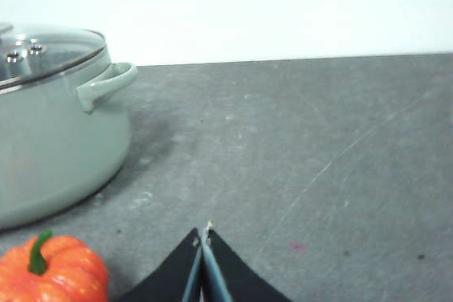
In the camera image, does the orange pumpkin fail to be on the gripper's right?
yes
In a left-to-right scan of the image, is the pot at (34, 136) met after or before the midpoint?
before
